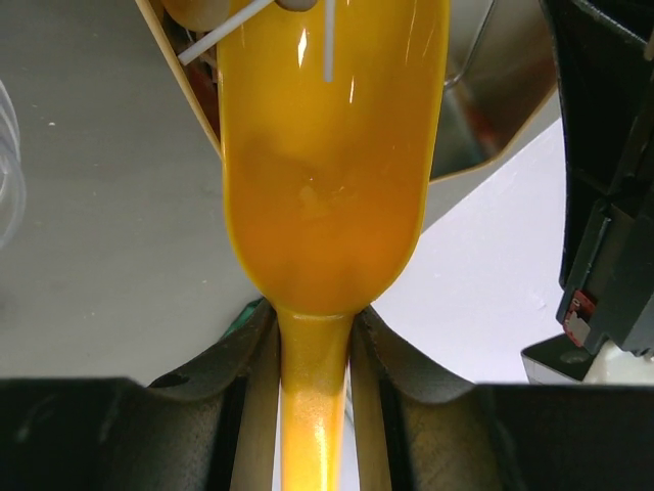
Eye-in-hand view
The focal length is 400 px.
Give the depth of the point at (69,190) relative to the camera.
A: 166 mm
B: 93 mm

A

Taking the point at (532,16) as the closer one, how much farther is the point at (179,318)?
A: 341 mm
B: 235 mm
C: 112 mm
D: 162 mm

B

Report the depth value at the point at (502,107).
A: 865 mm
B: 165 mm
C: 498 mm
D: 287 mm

B

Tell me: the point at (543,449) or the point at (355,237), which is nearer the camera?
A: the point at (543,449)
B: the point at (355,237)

A

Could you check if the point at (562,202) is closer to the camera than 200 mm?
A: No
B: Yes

A

